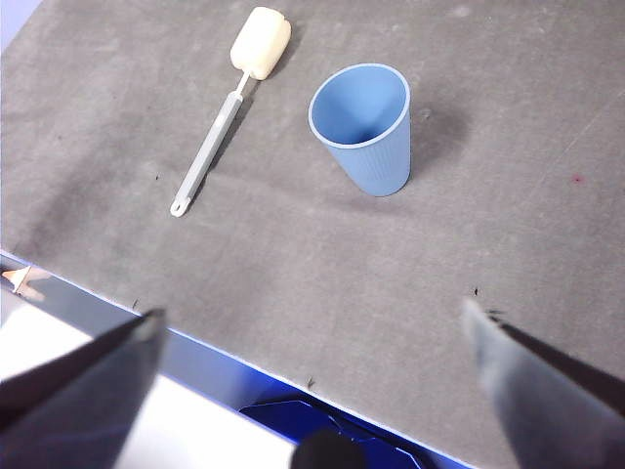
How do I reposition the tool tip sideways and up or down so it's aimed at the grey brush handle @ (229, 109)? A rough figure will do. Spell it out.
Left by eleven centimetres, up by two centimetres
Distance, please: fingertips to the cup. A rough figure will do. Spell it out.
Thirty-one centimetres
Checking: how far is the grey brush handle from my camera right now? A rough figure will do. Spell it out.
Fifty-three centimetres
